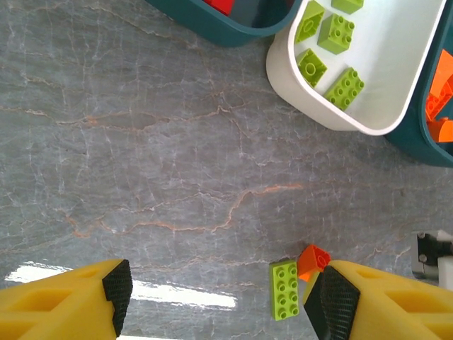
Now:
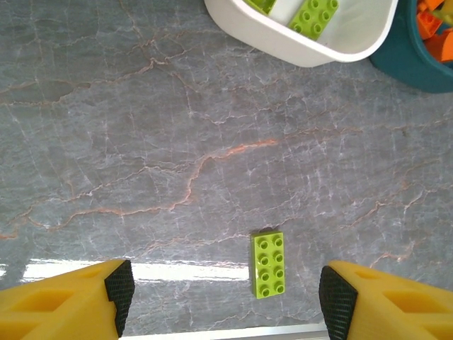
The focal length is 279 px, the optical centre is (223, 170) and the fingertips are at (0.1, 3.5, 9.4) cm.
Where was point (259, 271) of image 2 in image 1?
[277, 296]
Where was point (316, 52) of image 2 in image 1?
[345, 121]
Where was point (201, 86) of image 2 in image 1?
[252, 133]
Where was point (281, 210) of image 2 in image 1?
[298, 244]
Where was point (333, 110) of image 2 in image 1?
[349, 167]
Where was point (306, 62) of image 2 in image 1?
[335, 127]
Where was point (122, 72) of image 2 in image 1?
[194, 114]
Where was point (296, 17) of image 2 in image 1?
[332, 90]
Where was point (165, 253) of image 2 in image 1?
[202, 268]
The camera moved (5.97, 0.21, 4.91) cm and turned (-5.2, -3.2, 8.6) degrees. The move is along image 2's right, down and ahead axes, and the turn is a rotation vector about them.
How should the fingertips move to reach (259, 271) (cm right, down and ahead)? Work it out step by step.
Match in image 1: (277, 296)
Lens distortion: small
Corrected for the turn = (277, 296) rotated by (5.2, 3.2, -8.6) degrees = (307, 258)
Shift in x = 307 − 259 = 48 px
Pixels from centre = 307 − 223 = 84 px
Depth = (focal length × move right − pixels from centre × move ahead) ÷ shift = (279 × 5.97 − 84 × 4.91) ÷ 48 = (1665.63 − 412.44) ÷ 48 = 1253.19 ÷ 48 = 26.1 cm
Right of the camera = (x − centre x) × depth ÷ focal length = (259 − 223) × 26.1 ÷ 279 = 3.4 cm
Down from the camera = (y − centre y) × depth ÷ focal length = (271 − 170) × 26.1 ÷ 279 = 9.4 cm
Offset = (right, down, depth) − fingertips = (3.4, 9.4, 26.1) − (0.1, 3.5, 9.4) = (3.3, 5.9, 16.7) cm
If I closed now, would that point be between the fingertips? no
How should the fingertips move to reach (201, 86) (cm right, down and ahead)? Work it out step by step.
Match in image 1: (252, 133)
Lens distortion: small
Corrected for the turn = (252, 133) rotated by (5.2, 3.2, -8.6) degrees = (260, 101)
Shift in x = 260 − 201 = 59 px
Pixels from centre = 260 − 223 = 37 px
Depth = (focal length × move right − pixels from centre × move ahead) ÷ shift = (279 × 5.97 − 37 × 4.91) ÷ 59 = (1665.63 − 181.67) ÷ 59 = 1483.96 ÷ 59 = 25.2 cm
Right of the camera = (x − centre x) × depth ÷ focal length = (201 − 223) × 25.2 ÷ 279 = -2.0 cm
Down from the camera = (y − centre y) × depth ÷ focal length = (86 − 170) × 25.2 ÷ 279 = -7.6 cm
Offset = (right, down, depth) − fingertips = (-2.0, -7.6, 25.2) − (0.1, 3.5, 9.4) = (-2.1, -11.1, 15.8) cm
If I closed now, would that point be between the fingertips? no
